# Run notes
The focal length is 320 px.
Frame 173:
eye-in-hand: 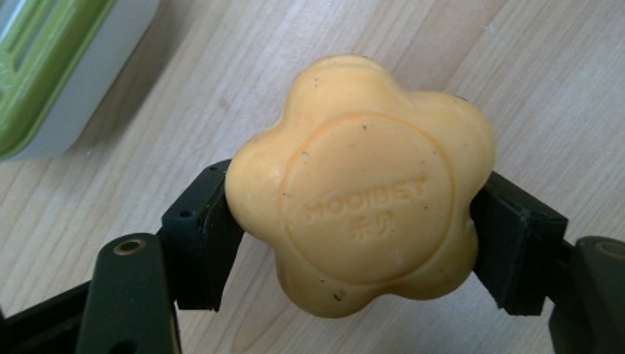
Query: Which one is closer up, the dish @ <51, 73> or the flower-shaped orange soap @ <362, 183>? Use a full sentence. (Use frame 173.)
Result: Of the dish @ <51, 73> and the flower-shaped orange soap @ <362, 183>, the one in front from the camera's view is the flower-shaped orange soap.
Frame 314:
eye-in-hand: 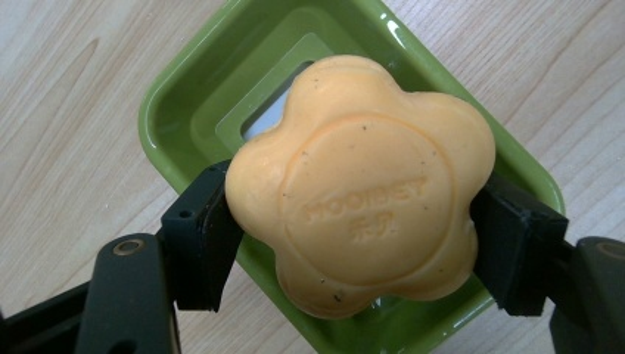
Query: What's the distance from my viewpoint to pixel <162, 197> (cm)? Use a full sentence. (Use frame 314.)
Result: The depth of pixel <162, 197> is 15.1 cm.
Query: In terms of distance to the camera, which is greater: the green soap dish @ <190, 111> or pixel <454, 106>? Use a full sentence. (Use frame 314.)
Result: Comparing how far the green soap dish @ <190, 111> and pixel <454, 106> are from the camera, the farther is the green soap dish @ <190, 111>.
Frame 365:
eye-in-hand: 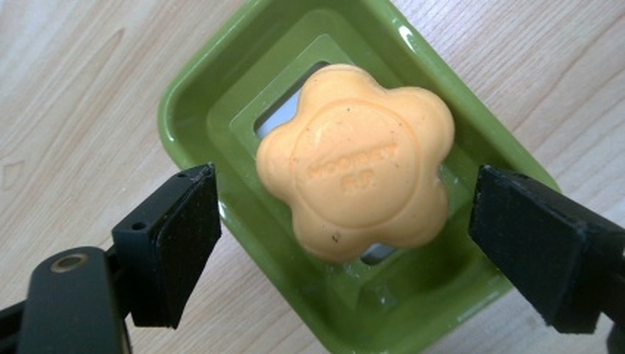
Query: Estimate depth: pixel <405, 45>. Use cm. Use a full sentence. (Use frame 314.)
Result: The range from the camera to pixel <405, 45> is 9.7 cm.
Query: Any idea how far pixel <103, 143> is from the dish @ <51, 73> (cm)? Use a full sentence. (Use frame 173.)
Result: Taking depth into account, pixel <103, 143> and the dish @ <51, 73> are 4.0 cm apart.
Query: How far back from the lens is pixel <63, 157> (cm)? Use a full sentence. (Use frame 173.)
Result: Pixel <63, 157> appears at a camera distance of 13.1 cm.
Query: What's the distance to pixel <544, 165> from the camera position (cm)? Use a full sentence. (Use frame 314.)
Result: The z-distance from the camera to pixel <544, 165> is 12.6 cm.
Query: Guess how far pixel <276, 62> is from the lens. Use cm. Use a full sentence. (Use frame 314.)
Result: The camera sees pixel <276, 62> at a depth of 12.8 cm.
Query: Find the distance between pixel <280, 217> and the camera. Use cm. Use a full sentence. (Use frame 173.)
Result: Measured from the camera, pixel <280, 217> is 6.1 cm away.
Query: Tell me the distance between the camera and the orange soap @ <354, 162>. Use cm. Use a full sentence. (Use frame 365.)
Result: Relative to the camera, the orange soap @ <354, 162> sits at a depth of 9.1 cm.
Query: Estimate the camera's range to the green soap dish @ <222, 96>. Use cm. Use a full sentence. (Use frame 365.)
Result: The distance between the lens and the green soap dish @ <222, 96> is 12.9 cm.
